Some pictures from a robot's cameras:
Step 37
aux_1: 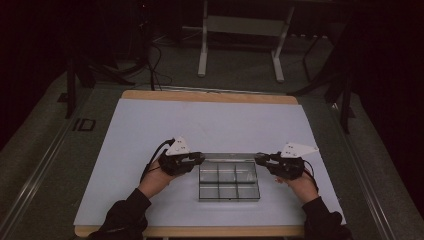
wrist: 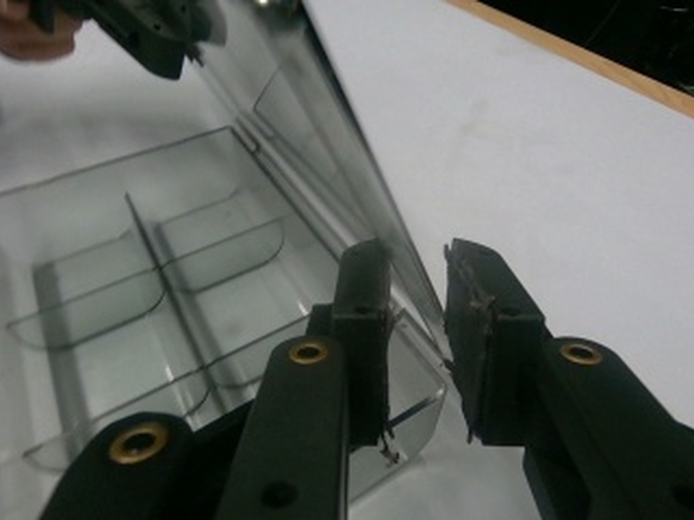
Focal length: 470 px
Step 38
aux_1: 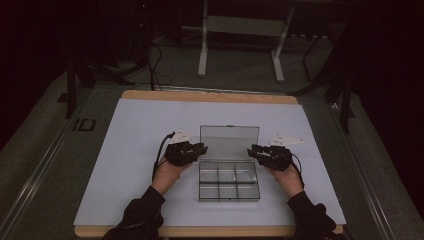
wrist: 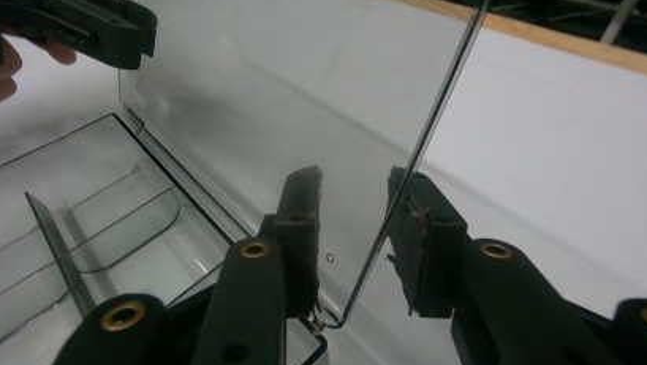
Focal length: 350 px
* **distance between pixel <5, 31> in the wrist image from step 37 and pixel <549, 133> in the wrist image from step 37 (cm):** 32
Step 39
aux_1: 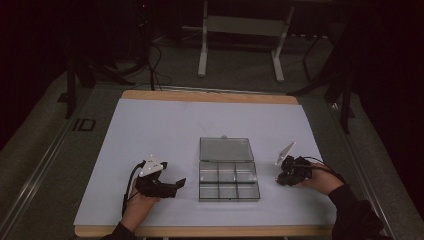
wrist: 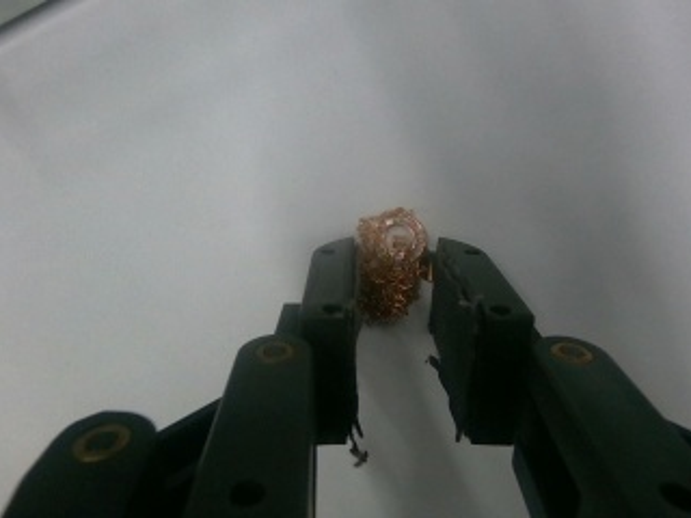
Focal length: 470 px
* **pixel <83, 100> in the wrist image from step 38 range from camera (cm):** 29
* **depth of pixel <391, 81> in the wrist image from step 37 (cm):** 38
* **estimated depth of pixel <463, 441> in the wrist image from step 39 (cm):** 12
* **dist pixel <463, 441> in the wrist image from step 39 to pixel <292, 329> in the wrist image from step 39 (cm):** 6
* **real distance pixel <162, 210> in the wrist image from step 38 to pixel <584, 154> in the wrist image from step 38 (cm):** 26
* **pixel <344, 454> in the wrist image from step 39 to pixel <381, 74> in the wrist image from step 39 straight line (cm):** 9
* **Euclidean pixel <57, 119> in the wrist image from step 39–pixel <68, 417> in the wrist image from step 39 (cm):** 7
